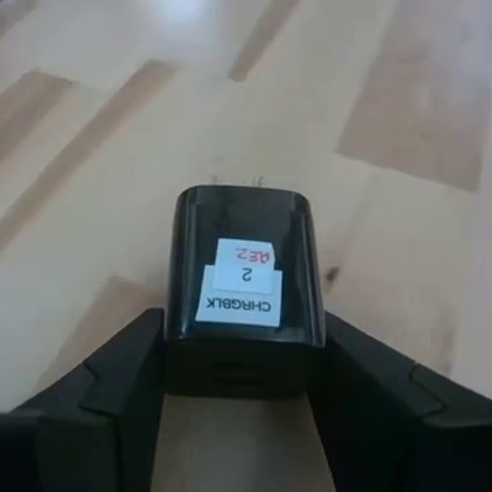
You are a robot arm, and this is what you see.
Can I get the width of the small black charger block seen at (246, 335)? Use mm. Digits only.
29
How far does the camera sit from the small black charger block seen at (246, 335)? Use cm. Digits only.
7.9
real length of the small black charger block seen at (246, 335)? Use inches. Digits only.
1.8
